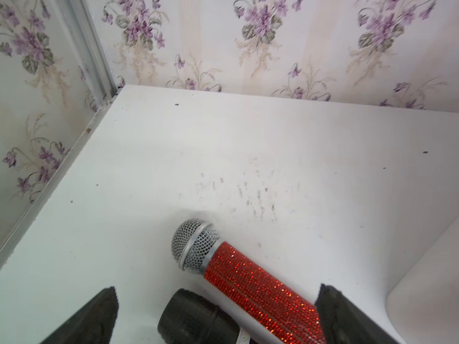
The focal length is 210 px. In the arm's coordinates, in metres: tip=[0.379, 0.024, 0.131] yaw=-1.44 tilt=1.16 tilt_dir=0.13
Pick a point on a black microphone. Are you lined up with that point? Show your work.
Black microphone: pixel (199, 323)
Where the gripper would land if it went straight down: (220, 324)
Offset right in the picture ~ -0.016 m
Offset up in the picture ~ 0.000 m
Picture right, in the arm's axes = (cos(yaw), sin(yaw)) = (cos(-1.44), sin(-1.44)) = (0.130, -0.991)
Picture up, in the arm's axes = (-sin(yaw), cos(yaw)) = (0.991, 0.130)
Move = offset right * picture right + offset up * picture up = -0.016 * (0.130, -0.991) + 0.000 * (0.991, 0.130) = (-0.002, 0.016) m
Target = tip + move = (0.379, 0.024) + (-0.002, 0.016) = (0.377, 0.040) m
Distance to move = sqrt((-0.002)**2 + 0.016**2) = 0.016 m
Lined up (within 0.02 m)? 0.016 < 0.02, so yes
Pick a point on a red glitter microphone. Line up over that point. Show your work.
Red glitter microphone: pixel (263, 295)
Where the gripper would land if it went straight down: (220, 324)
Offset right in the picture ~ 0.037 m
Offset up in the picture ~ 0.020 m
Picture right, in the arm's axes = (cos(yaw), sin(yaw)) = (cos(-1.44), sin(-1.44)) = (0.130, -0.991)
Picture up, in the arm's axes = (-sin(yaw), cos(yaw)) = (0.991, 0.130)
Move = offset right * picture right + offset up * picture up = 0.037 * (0.130, -0.991) + 0.020 * (0.991, 0.130) = (0.025, -0.034) m
Target = tip + move = (0.379, 0.024) + (0.025, -0.034) = (0.404, -0.010) m
Distance to move = sqrt(0.025**2 + (-0.034)**2) = 0.042 m
Lined up to begin with (within 0.02 m)? 0.042 >= 0.02, so no
